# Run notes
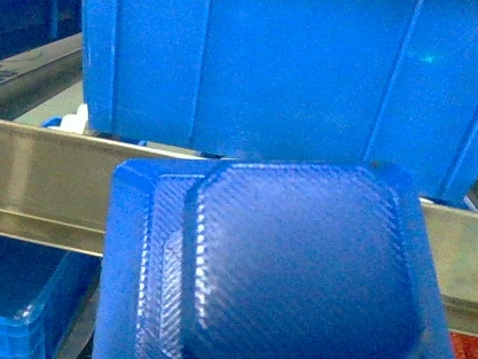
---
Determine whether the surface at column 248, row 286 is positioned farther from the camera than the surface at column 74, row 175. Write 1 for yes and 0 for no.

0

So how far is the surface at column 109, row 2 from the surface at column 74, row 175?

12.2 cm

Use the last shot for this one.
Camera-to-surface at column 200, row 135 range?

36.1 cm

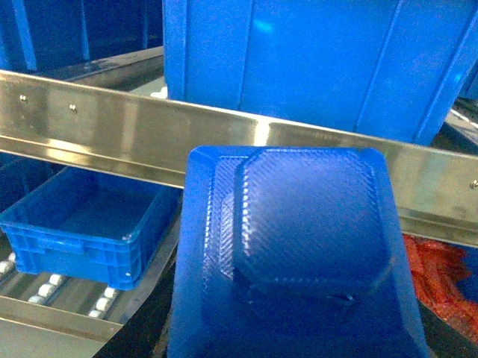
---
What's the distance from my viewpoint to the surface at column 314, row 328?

6.2 cm

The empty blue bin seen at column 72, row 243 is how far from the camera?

67.5 cm

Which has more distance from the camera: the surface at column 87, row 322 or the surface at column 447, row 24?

the surface at column 87, row 322

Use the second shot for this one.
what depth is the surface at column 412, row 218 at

34.6 cm

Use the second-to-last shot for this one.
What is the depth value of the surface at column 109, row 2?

32.3 cm

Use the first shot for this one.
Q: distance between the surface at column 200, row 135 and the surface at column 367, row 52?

13.1 cm

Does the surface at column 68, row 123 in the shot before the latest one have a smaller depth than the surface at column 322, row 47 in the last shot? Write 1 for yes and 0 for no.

0

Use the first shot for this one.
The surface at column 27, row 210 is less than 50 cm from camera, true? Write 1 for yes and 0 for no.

1

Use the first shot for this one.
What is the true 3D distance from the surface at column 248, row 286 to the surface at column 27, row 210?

32.7 cm

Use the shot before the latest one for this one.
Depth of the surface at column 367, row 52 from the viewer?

32.6 cm

